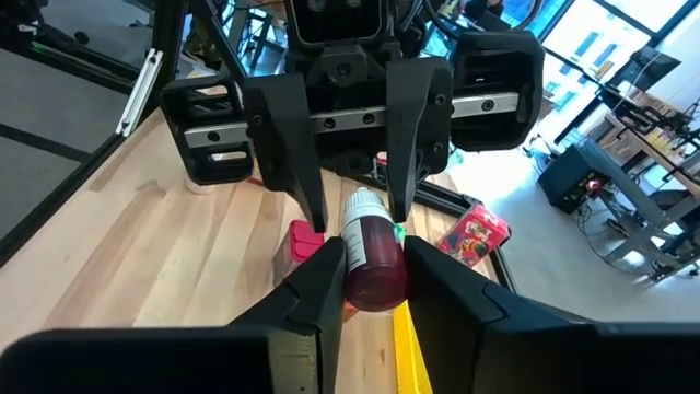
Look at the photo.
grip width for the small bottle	0.6 in
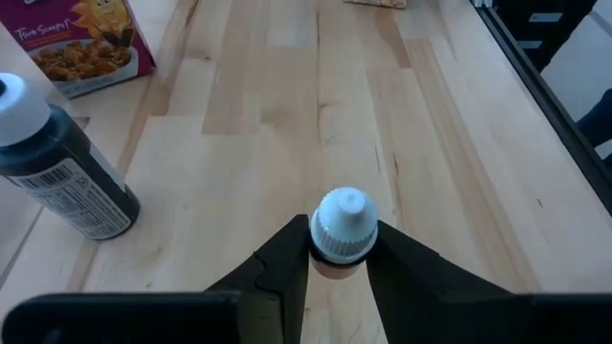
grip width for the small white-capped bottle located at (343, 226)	0.7 in
